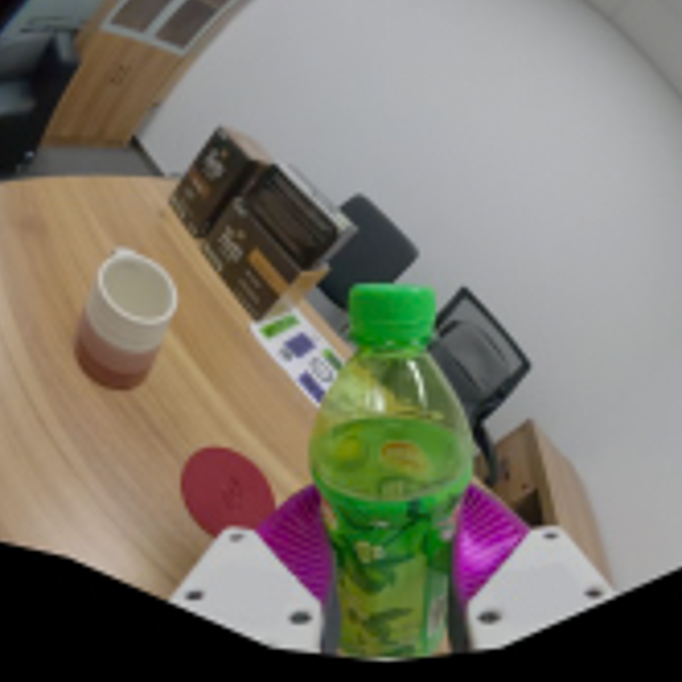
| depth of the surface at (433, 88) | 1.34 m |
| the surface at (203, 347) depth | 0.37 m |
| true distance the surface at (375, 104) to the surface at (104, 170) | 1.60 m |
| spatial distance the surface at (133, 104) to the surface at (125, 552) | 2.49 m |
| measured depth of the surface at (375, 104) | 1.45 m |
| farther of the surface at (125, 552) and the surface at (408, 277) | the surface at (408, 277) |
